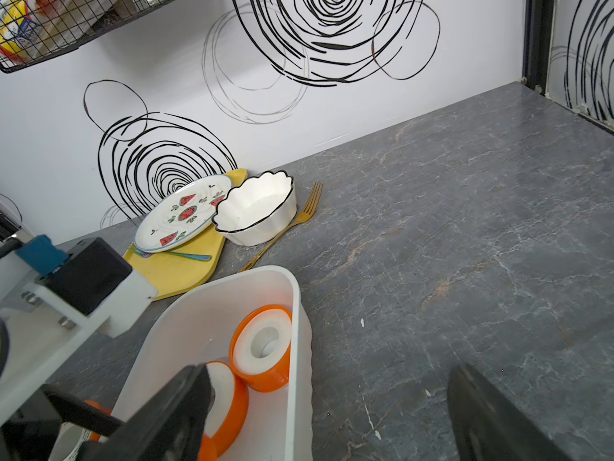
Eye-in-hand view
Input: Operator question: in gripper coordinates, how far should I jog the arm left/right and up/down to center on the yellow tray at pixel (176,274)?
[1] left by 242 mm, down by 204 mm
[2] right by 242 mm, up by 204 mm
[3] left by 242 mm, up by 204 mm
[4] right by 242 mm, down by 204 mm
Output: [1]
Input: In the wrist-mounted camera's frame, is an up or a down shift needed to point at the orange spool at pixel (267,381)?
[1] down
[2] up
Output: [1]
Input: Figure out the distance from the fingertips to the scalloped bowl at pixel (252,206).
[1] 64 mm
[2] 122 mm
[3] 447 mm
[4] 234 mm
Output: [3]
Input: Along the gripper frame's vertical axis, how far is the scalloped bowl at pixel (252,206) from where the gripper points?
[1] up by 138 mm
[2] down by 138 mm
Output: [2]
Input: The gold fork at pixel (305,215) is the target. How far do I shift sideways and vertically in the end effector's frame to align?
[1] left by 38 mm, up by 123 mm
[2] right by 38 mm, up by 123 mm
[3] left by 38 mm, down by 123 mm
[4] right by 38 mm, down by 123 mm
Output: [3]
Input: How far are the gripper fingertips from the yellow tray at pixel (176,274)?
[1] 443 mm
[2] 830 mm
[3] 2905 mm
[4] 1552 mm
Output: [1]
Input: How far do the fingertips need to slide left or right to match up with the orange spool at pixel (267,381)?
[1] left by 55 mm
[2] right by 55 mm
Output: [1]
